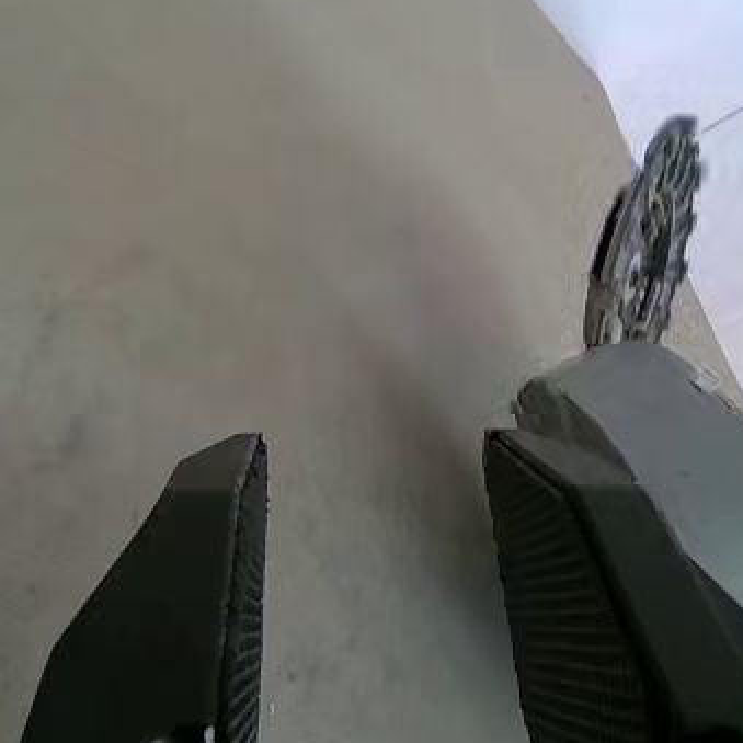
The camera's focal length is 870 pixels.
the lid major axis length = 6.1 centimeters
